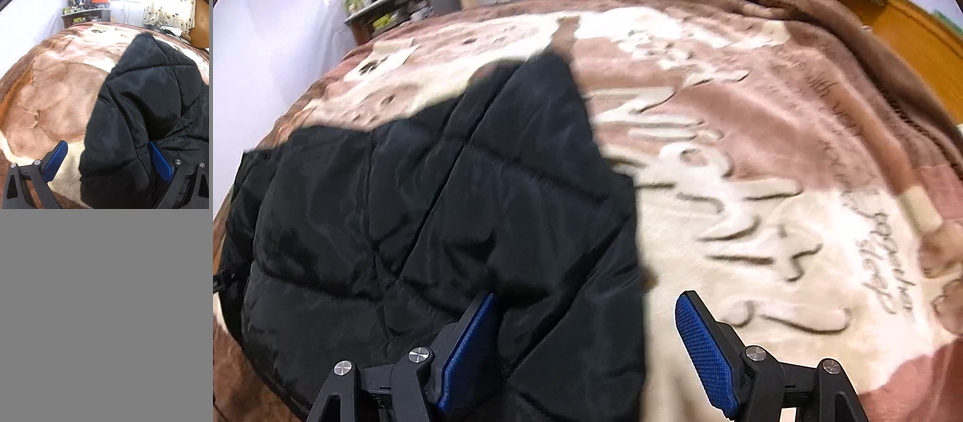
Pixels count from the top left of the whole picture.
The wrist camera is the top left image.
Out of the black quilted puffer jacket near (149,99) and the point at (56,69), closest to the camera is the black quilted puffer jacket near (149,99).
When the point at (107,147) and the point at (69,187) are compared by camera distance, the farther is the point at (69,187).
Along the camera's viewing axis, the point at (65,183) is 126 mm out.
The distance from the point at (56,69) to the black quilted puffer jacket near (149,99) is 276 mm.
The real-world distance between the point at (119,171) and the point at (107,147) is approximately 30 mm.
